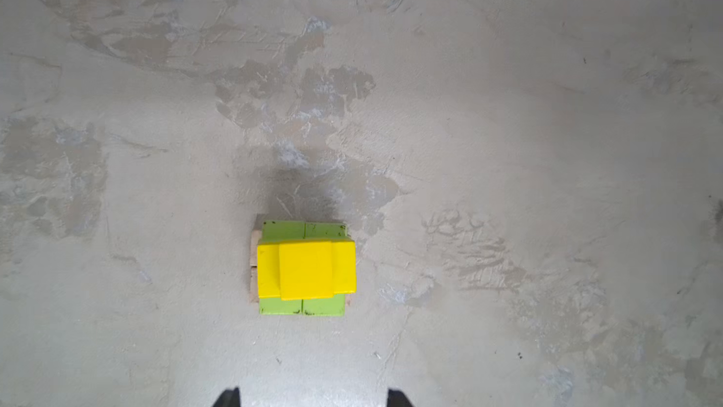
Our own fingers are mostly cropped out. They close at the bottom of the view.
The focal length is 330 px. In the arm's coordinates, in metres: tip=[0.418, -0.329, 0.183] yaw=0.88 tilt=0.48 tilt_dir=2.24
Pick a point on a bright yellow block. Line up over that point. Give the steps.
Bright yellow block: pixel (304, 268)
Spot straight below the gripper: (291, 283)
Gap right in the image ~ 0.008 m
Gap up in the image ~ 0.008 m
Image right, in the arm's axes = (cos(yaw), sin(yaw)) = (cos(0.88), sin(0.88)) = (0.637, 0.771)
Image up, in the arm's axes = (-sin(yaw), cos(yaw)) = (-0.771, 0.637)
Move = gap right * image right + gap up * image up = 0.008 * (0.637, 0.771) + 0.008 * (-0.771, 0.637) = (-0.001, 0.011) m
New position = tip + move = (0.418, -0.329) + (-0.001, 0.011) = (0.417, -0.318) m
Distance to move = sqrt((-0.001)**2 + 0.011**2) = 0.011 m
Lined up before the move (within 0.02 m)? 0.011 < 0.02, so yes
